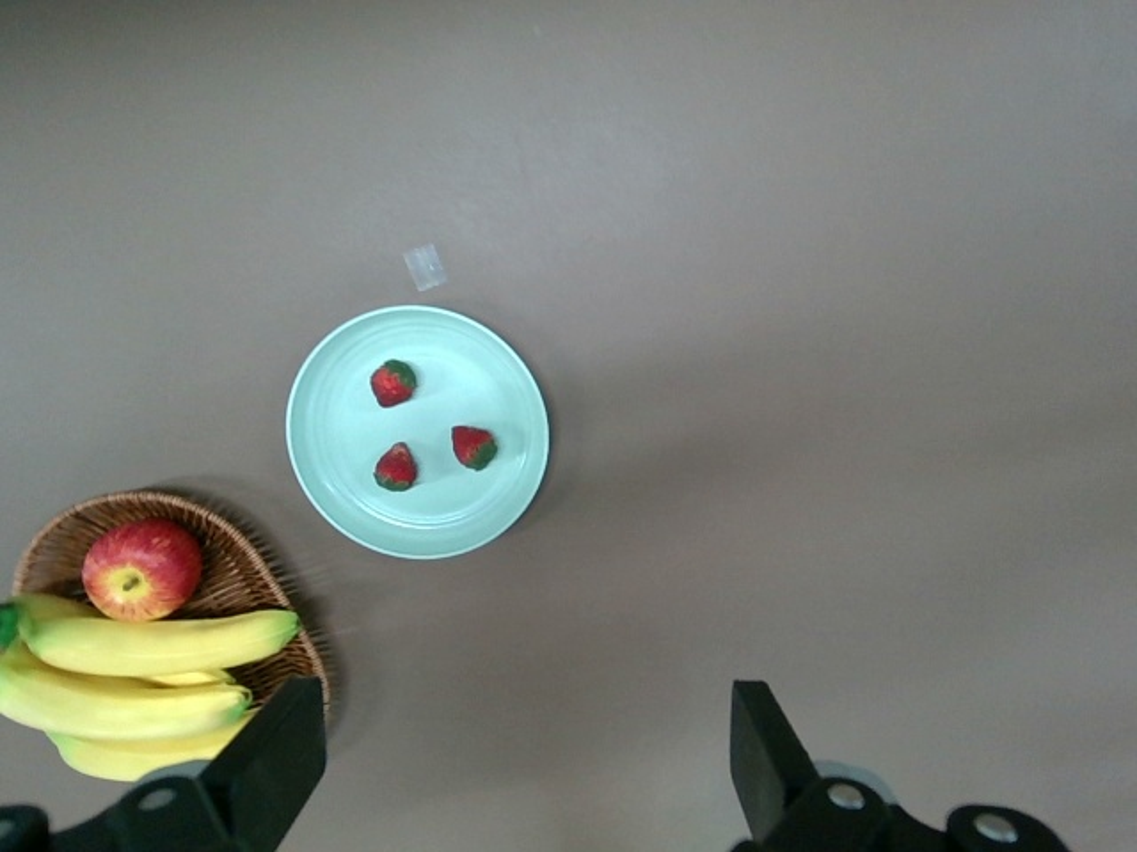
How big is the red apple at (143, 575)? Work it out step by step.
Actual span ~ 7.2 cm
Edges: (143, 520), (143, 620)
Span in pixels = 620 - 520 = 100 px
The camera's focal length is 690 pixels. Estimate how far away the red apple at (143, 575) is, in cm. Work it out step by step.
Depth = focal length * actual span / span in pixels = 690 * 7.2 / 100 = 49.7 cm
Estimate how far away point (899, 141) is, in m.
0.51
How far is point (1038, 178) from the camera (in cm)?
51.7
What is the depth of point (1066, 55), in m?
0.50
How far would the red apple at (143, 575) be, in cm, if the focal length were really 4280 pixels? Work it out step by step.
Depth = focal length * actual span / span in pixels = 4280 * 7.2 / 100 = 308.2 cm
